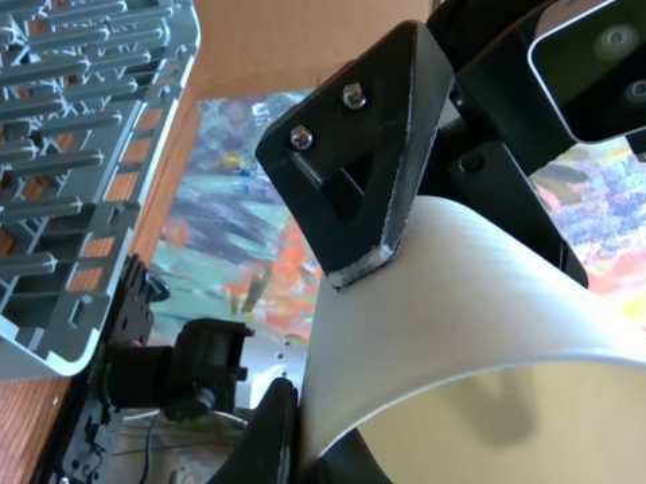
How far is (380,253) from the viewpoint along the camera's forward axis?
96mm

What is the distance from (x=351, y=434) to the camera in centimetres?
6.7

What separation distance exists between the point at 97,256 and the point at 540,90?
0.331 meters

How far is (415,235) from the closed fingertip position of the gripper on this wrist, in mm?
45

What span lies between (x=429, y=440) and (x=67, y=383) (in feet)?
1.328

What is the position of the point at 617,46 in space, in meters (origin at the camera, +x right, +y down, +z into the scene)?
(0.083, -0.056, 0.127)

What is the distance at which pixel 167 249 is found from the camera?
1028 mm

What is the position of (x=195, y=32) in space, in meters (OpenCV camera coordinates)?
(-0.167, -0.275, 0.564)

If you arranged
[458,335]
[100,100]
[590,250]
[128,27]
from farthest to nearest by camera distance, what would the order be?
[590,250] → [128,27] → [100,100] → [458,335]

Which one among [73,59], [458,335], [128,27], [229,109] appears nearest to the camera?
[458,335]

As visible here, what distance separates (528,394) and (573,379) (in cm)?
1.4

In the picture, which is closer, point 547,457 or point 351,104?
point 547,457

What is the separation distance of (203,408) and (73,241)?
0.184m

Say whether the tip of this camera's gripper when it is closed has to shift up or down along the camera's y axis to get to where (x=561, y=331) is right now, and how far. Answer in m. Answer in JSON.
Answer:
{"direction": "up", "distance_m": 0.021}

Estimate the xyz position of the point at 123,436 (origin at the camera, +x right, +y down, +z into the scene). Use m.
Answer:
(-0.217, 0.211, 0.459)

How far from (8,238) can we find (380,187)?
1.168 ft

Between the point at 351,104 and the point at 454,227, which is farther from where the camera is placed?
the point at 351,104

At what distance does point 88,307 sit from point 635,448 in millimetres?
330

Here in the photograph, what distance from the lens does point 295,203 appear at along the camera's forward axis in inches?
4.92

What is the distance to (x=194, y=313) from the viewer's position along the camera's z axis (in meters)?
1.186

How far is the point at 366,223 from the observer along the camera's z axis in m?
0.103

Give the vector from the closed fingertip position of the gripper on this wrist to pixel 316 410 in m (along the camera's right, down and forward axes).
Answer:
(0.005, -0.007, -0.025)

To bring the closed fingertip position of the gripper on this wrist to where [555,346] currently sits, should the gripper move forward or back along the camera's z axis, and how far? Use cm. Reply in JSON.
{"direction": "back", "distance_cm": 3.1}

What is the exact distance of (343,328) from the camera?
0.277ft

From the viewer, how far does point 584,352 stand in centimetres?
6.3

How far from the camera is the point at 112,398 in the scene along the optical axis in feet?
1.364

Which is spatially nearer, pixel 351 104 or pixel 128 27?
pixel 351 104
